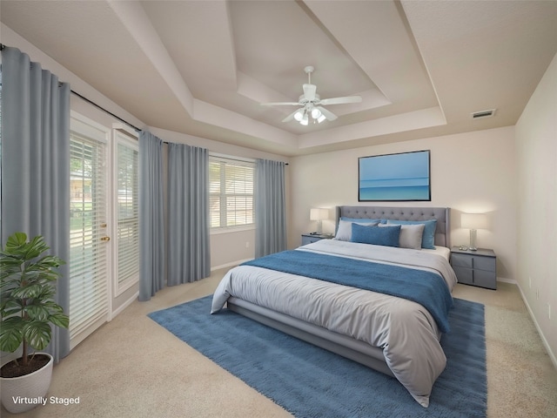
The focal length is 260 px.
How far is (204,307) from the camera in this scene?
3.18 m

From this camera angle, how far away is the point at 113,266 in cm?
300

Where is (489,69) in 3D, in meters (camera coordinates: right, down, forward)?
(1.82, -1.21, 2.22)

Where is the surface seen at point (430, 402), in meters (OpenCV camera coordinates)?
(0.99, 1.26, 1.68)

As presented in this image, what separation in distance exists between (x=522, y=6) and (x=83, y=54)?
2997 millimetres

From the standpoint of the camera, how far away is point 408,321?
1.80 meters

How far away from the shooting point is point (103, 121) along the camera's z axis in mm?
2779

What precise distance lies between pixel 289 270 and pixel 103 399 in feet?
5.81

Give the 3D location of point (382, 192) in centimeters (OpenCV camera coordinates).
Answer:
(197, -31, 489)

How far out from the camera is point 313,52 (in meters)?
2.71

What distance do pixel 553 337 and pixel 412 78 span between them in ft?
9.21

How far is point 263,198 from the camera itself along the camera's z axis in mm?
5477

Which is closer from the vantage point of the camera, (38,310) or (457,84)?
(38,310)

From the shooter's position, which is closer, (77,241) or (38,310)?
(38,310)

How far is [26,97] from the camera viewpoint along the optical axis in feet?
5.73

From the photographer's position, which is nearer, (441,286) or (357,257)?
(441,286)

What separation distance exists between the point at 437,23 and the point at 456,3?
15cm

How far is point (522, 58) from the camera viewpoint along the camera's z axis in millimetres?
2059

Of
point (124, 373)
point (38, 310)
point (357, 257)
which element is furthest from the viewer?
point (357, 257)

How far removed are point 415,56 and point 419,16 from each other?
1.14m

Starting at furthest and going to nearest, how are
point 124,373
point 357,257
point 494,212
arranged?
point 494,212 → point 357,257 → point 124,373

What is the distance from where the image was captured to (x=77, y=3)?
1.50 metres

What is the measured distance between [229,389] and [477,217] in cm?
405
